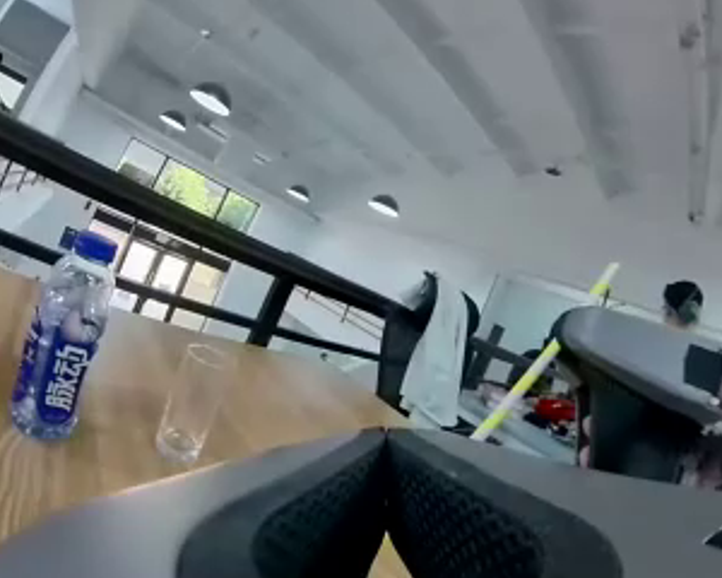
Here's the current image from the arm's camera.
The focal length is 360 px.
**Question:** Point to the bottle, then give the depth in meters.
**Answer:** [58, 345], 0.29 m

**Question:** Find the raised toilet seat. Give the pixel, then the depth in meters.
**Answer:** I can't find the raised toilet seat in this picture.

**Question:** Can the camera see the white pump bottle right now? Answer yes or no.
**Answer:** no

